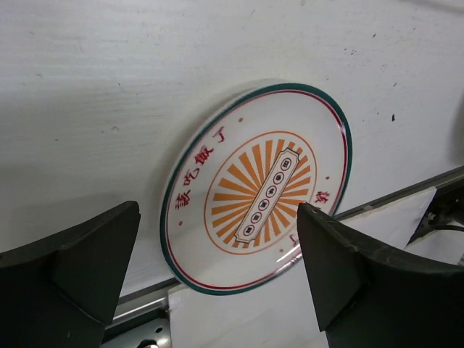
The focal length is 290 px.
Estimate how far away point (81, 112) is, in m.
0.15
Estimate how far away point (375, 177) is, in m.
0.33
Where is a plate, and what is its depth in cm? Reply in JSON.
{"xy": [272, 152], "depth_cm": 22.4}
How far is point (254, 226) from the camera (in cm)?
25.2
